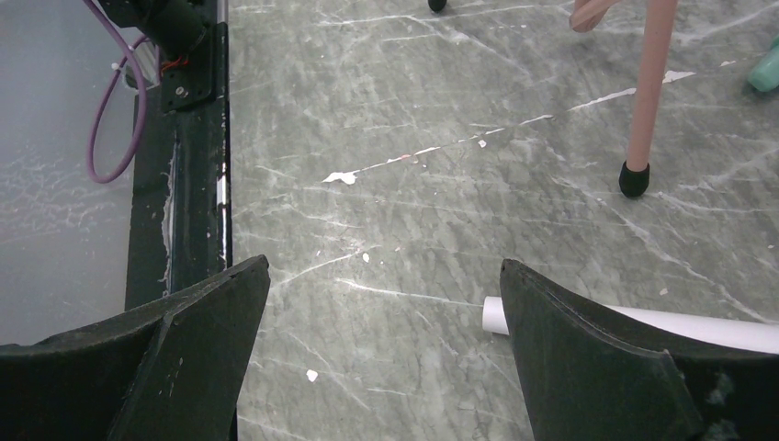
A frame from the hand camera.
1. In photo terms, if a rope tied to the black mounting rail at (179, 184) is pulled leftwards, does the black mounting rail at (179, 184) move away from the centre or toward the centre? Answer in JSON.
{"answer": "away from the centre"}
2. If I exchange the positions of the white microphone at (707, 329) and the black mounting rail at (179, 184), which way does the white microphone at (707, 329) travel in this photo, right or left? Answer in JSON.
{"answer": "left"}
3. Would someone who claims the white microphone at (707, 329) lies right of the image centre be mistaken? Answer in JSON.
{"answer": "no"}
